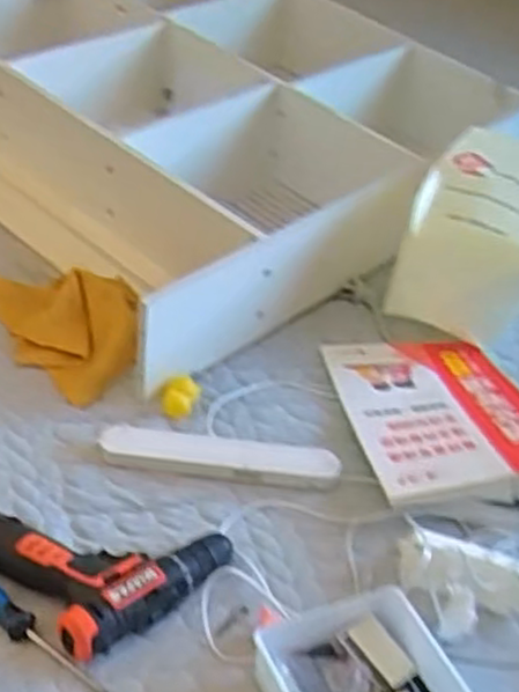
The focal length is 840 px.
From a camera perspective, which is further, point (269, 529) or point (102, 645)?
point (269, 529)

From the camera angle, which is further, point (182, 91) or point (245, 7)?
point (245, 7)

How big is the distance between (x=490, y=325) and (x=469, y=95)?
472 millimetres

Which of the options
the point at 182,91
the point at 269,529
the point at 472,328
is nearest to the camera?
the point at 269,529

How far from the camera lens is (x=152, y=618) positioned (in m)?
0.732

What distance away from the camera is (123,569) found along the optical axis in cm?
73.6

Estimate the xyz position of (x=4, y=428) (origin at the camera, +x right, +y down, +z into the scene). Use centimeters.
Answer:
(-27.6, 9.0, 90.1)

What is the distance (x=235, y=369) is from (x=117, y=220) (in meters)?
0.289

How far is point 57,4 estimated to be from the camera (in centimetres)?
150.0

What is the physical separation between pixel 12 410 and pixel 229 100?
58.8 centimetres

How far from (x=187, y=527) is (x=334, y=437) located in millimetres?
214

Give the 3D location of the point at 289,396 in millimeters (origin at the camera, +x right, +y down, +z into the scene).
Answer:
(36, 62, 1000)

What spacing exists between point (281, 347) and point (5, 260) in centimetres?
37.1

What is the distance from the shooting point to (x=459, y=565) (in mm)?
760

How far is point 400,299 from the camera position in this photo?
109.3 centimetres

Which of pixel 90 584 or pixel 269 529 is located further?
pixel 269 529

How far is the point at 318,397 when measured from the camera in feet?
3.296

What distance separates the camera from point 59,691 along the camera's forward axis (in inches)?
26.16

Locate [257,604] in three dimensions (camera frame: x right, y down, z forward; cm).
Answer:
(-0.2, 23.8, 74.7)

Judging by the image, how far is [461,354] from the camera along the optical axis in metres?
1.058

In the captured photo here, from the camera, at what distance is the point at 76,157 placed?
1.162 m

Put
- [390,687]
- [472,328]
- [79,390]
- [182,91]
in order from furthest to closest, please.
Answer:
1. [182,91]
2. [472,328]
3. [79,390]
4. [390,687]

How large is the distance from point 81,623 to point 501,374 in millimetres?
599
